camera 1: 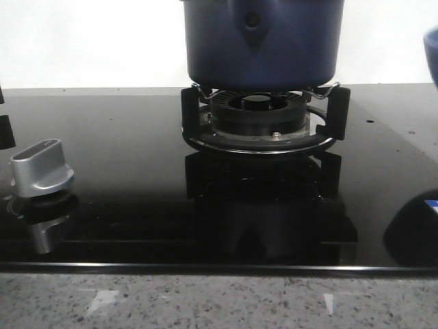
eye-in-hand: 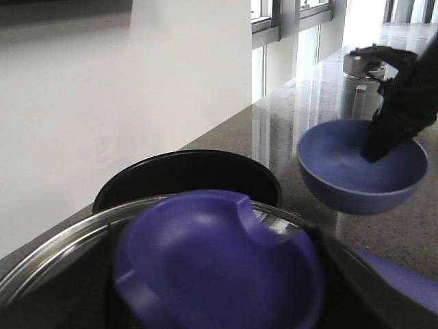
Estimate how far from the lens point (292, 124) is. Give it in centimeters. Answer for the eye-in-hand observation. That's 79.1cm.
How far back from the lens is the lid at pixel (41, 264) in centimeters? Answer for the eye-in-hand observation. The depth is 15.3cm.
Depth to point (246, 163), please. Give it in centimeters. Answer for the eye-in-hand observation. I'd say 36.5cm.
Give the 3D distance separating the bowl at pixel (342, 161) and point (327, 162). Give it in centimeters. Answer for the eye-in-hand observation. Roughly 2.1cm in a straight line.
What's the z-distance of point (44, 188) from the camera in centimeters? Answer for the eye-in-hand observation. The depth is 46.9cm.
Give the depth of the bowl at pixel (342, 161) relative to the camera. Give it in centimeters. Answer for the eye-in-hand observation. Looks like 48.1cm.
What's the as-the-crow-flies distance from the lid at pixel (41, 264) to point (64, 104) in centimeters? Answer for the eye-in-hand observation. Roughly 35.8cm in a straight line.
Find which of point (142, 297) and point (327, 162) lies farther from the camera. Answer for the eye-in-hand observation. Point (327, 162) sits farther back.
